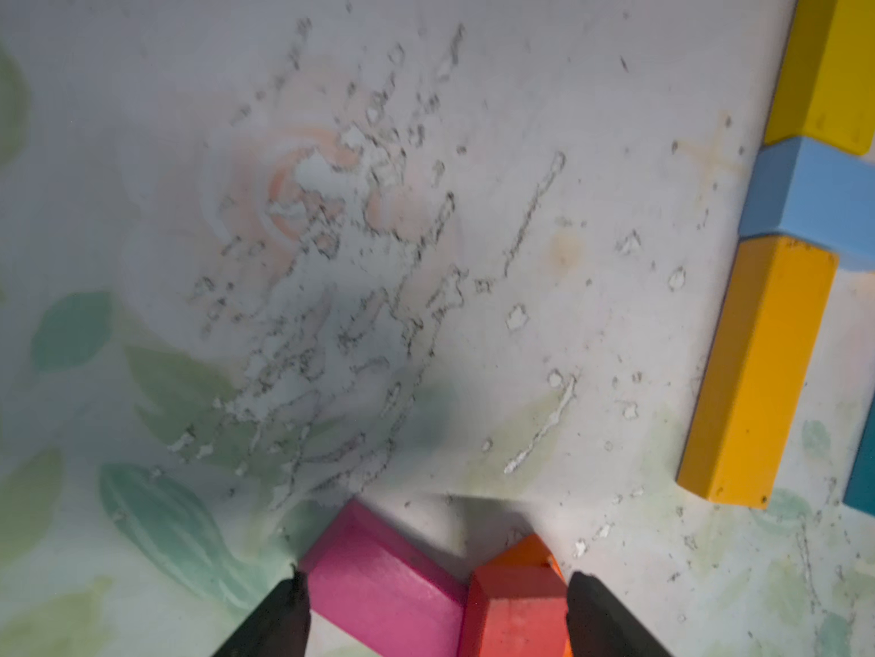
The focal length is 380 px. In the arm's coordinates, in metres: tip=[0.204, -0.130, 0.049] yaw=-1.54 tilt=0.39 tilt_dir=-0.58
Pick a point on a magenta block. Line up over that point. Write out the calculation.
Magenta block: pixel (381, 599)
Going straight down, the gripper lands at: (414, 503)
Gap right in the image: about -0.013 m
Gap up in the image: about -0.022 m
Image right, in the arm's axes = (cos(yaw), sin(yaw)) = (cos(-1.54), sin(-1.54)) = (0.031, -1.000)
Image up, in the arm's axes = (-sin(yaw), cos(yaw)) = (1.000, 0.031)
Move = gap right * image right + gap up * image up = -0.013 * (0.031, -1.000) + (-0.022) * (1.000, 0.031) = (-0.022, 0.012) m
Target = tip + move = (0.204, -0.130) + (-0.022, 0.012) = (0.182, -0.118) m
Length of the move = sqrt((-0.022)^2 + 0.012^2) = 0.025 m
Lined up already (within 0.02 m)? 0.025 >= 0.02, so no
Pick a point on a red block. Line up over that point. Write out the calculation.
Red block: pixel (512, 616)
Going straight down, the gripper lands at: (414, 503)
Gap right in the image: about 0.026 m
Gap up in the image: about -0.025 m
Image right, in the arm's axes = (cos(yaw), sin(yaw)) = (cos(-1.54), sin(-1.54)) = (0.031, -1.000)
Image up, in the arm's axes = (-sin(yaw), cos(yaw)) = (1.000, 0.031)
Move = gap right * image right + gap up * image up = 0.026 * (0.031, -1.000) + (-0.025) * (1.000, 0.031) = (-0.024, -0.027) m
Target = tip + move = (0.204, -0.130) + (-0.024, -0.027) = (0.180, -0.157) m
Length of the move = sqrt((-0.024)^2 + (-0.027)^2) = 0.036 m
Lined up already (within 0.02 m)? 0.036 >= 0.02, so no
